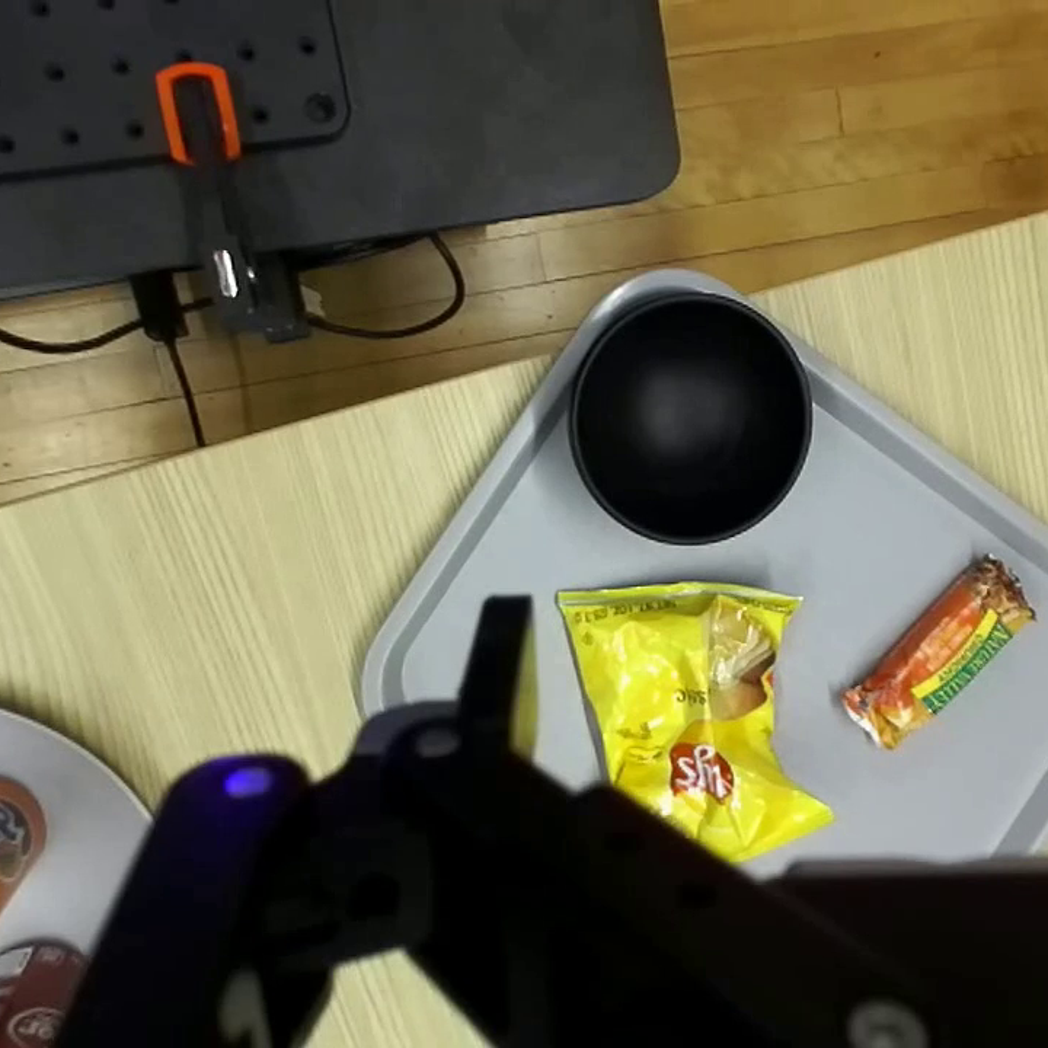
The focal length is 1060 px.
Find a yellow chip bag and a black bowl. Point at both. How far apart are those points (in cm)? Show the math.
Yellow chip bag: pixel (674, 642), depth ≈ 55.7 cm
Black bowl: pixel (693, 398), depth ≈ 56.6 cm
Offset in the image plane ≈ 13.0 cm
Depth offset = 56.6 - 55.7 = 0.9 cm
Straight-line distance = √(offset in the image plane² + depth offset²) = √(13.0² + 0.9²) = 13.0 cm
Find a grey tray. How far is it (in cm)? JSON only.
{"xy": [887, 518], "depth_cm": 61.3}
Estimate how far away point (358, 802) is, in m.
0.111
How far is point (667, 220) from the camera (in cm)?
130.1
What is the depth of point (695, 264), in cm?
131.9
